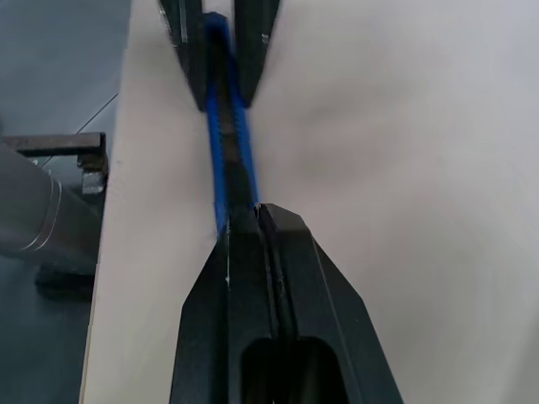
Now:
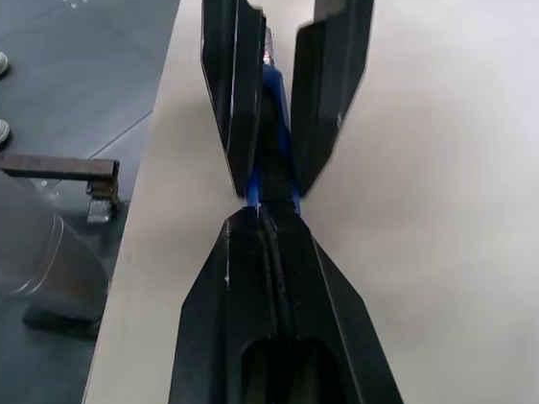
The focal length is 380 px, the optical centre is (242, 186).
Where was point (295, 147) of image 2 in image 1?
[236, 67]
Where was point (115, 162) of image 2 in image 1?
[101, 134]
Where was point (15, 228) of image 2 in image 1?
[19, 192]
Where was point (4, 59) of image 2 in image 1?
out of view
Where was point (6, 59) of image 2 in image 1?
out of view
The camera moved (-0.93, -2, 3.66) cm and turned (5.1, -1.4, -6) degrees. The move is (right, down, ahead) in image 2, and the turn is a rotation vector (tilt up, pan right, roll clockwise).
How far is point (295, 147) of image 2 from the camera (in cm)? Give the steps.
Match in image 1: (236, 67)
Lens distortion: small
Corrected for the turn = (236, 67) rotated by (-5.1, 1.4, 6) degrees = (256, 104)
Shift in y = 104 − 147 = -43 px
Pixels from centre = 104 − 186 = -82 px
Depth = (focal length × move down − pixels from centre × move ahead) ÷ shift = (380 × (-2) − (-82) × 3.66) ÷ (-43) = (-760 − (-300.12)) ÷ (-43) = -459.88 ÷ (-43) = 10.7 cm
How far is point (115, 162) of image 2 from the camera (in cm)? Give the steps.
Match in image 1: (101, 134)
Lens distortion: small
Corrected for the turn = (101, 134) rotated by (-5.1, 1.4, 6) degrees = (117, 155)
Shift in y = 155 − 162 = -7 px, too small to triangulate
Depth by eye ≈ 78.6 cm
